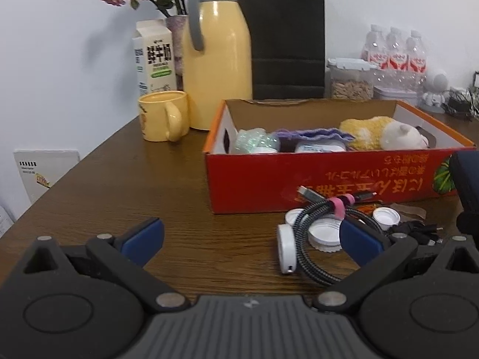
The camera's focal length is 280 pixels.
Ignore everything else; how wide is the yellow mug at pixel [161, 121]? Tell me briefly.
Somewhere near 9.3 centimeters.

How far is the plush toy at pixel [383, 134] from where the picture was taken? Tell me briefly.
36.3 centimeters or so.

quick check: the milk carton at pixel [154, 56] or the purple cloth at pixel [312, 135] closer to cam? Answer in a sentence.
The purple cloth is in front.

